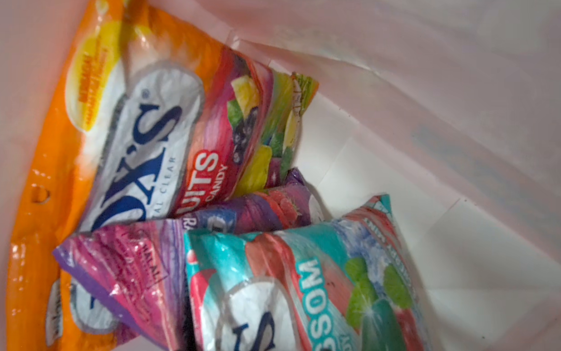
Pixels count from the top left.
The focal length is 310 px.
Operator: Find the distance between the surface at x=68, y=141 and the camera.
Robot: 3.2 inches
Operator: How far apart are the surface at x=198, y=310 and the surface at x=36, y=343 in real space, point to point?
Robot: 2.4 inches
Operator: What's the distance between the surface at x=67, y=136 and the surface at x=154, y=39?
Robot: 1.4 inches
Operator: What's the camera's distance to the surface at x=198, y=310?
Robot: 3.0 inches
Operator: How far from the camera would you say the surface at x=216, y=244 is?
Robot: 3.5 inches
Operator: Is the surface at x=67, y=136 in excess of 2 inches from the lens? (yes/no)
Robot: yes
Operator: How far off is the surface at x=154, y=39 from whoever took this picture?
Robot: 3.4 inches
